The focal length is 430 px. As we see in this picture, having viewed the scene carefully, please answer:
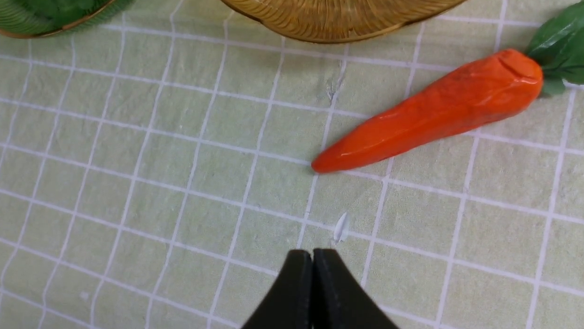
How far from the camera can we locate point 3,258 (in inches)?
14.36

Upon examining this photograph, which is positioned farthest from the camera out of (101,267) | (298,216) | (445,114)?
(101,267)

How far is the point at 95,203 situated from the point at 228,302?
14.0 centimetres

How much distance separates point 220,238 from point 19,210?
19.2cm

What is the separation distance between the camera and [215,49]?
336mm

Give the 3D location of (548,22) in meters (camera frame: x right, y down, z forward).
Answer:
(0.143, -0.079, 0.238)

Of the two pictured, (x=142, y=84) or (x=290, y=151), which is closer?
(x=290, y=151)

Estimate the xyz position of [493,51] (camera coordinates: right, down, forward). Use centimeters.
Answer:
(12.9, -7.2, 27.2)

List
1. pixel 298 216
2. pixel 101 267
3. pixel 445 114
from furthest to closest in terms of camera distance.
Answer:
pixel 101 267
pixel 298 216
pixel 445 114

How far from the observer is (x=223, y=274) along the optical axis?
30.1 centimetres

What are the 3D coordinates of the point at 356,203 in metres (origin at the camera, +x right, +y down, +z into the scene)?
(0.043, 0.026, 0.282)

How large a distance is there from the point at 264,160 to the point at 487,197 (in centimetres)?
14.9

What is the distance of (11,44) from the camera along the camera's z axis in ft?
1.328

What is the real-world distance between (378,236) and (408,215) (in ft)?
0.078

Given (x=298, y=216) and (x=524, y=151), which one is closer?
(x=524, y=151)

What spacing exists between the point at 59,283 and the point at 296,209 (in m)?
0.204

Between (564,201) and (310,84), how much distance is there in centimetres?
17.6

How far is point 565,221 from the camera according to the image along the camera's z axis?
0.244 metres

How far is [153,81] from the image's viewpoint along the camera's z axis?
34.9 cm

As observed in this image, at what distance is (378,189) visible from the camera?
0.279 m

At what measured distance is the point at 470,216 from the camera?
260 mm

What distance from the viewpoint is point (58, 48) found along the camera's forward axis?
386 millimetres

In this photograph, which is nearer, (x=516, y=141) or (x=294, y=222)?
(x=516, y=141)
